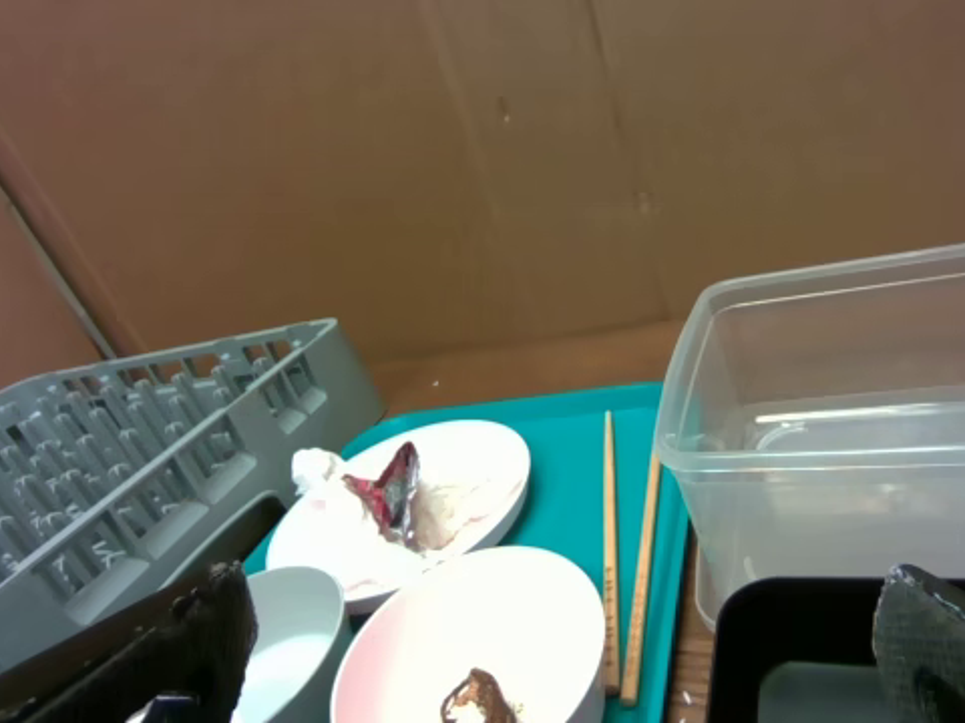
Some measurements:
- Relative to the gripper, how far over to the left or right is the teal tray located at (555,420)? Answer in a sentence.
- The side offset from the fingertips to the teal tray located at (555,420) works out to 7 mm to the left.
- Q: how far are the fingertips from the black tray located at (793,619)? Answer in a sentence.
- The black tray located at (793,619) sits 209 mm from the gripper's fingertips.
- Measure how far the plate located at (471,448) is from the gripper's fingertips. Answer in a sentence.
- The gap from the gripper tips to the plate located at (471,448) is around 405 mm.
- Along the line the hand is pointing, how far ahead of the fingertips does the teal tray located at (555,420) lie? Answer in a sentence.
- The forward offset of the teal tray located at (555,420) from the gripper's fingertips along the tool axis is 377 mm.
